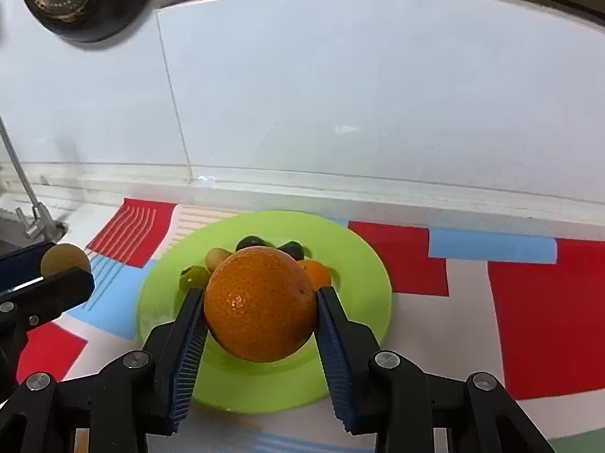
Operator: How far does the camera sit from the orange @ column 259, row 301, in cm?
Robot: 10.0 cm.
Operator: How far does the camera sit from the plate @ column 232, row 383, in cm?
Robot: 21.9 cm.
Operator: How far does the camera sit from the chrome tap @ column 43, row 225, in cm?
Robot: 41.6 cm.
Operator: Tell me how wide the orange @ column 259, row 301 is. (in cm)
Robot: 3.6 cm.
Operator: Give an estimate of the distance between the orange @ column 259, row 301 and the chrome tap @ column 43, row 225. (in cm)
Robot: 44.6 cm.
